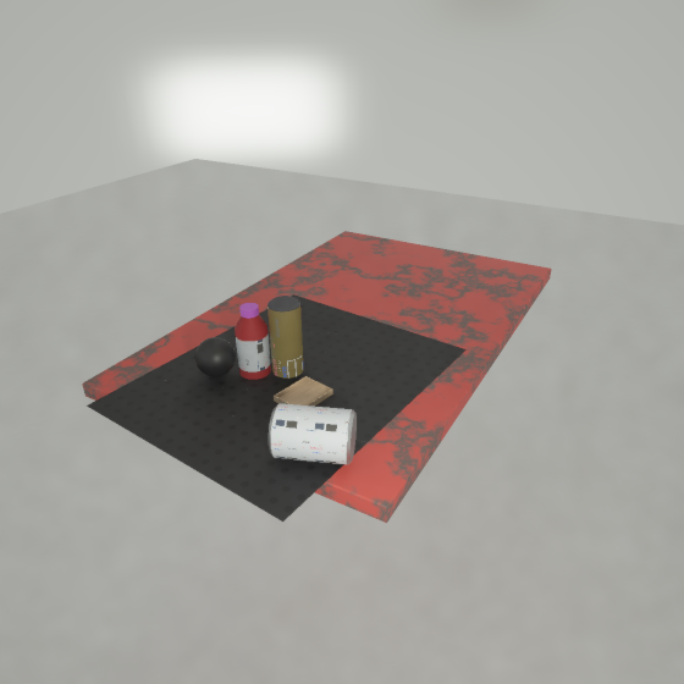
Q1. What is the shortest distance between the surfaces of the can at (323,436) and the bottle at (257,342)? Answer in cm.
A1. 16.0 centimeters

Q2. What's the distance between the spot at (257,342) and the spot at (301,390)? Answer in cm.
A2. 10.6 centimeters

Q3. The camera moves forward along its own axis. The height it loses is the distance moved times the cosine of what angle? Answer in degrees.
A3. 60°

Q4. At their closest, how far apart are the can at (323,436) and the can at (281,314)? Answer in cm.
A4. 14.4 centimeters

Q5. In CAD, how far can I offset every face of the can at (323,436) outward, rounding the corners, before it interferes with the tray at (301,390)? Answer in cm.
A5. 5.4 centimeters

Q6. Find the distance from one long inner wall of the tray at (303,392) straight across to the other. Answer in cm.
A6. 5.6 centimeters

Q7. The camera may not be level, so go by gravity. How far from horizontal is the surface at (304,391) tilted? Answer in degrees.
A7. 1°

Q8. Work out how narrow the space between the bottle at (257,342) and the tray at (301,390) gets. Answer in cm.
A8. 6.3 centimeters

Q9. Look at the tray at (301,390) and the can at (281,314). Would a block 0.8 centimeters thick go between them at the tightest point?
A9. yes

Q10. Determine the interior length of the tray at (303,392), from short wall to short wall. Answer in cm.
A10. 7.1 centimeters

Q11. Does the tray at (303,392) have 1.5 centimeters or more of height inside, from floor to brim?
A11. no

